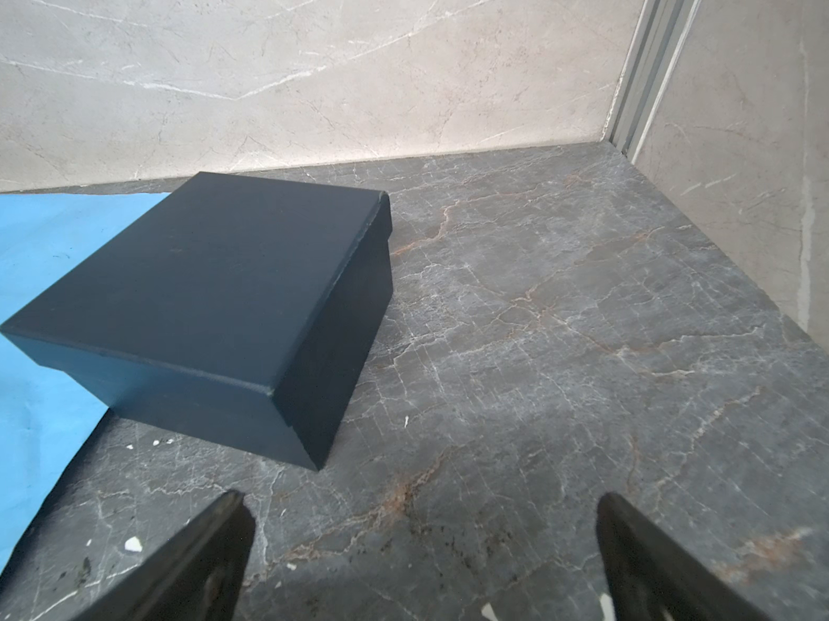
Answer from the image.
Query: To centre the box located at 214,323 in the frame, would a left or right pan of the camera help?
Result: left
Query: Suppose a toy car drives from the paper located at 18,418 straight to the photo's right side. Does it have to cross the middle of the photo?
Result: yes
